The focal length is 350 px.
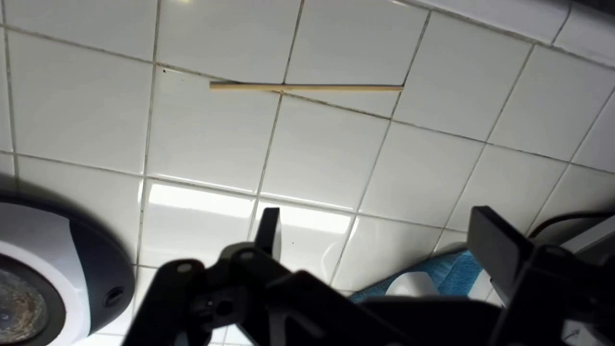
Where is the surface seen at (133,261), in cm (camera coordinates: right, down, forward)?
(-19.4, 9.4, 38.8)

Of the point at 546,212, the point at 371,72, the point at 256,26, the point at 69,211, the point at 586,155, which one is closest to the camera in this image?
the point at 256,26

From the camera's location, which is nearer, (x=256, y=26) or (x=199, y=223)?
(x=256, y=26)

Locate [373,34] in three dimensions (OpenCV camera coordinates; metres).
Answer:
(0.056, -0.124, 0.311)

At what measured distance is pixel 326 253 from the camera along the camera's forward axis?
1.349 ft

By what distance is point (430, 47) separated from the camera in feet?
1.053

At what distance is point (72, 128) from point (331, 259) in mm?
294

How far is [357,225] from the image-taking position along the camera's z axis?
0.398 meters

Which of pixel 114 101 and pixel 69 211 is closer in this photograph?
pixel 114 101

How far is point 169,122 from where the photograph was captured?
32.7 cm

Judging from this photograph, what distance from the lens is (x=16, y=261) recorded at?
0.309 meters

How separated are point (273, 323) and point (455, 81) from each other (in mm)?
312

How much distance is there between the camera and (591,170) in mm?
399

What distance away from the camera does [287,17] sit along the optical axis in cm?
29.8

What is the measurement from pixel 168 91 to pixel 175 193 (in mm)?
104

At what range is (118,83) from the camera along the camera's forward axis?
307mm

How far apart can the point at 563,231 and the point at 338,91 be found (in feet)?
1.106
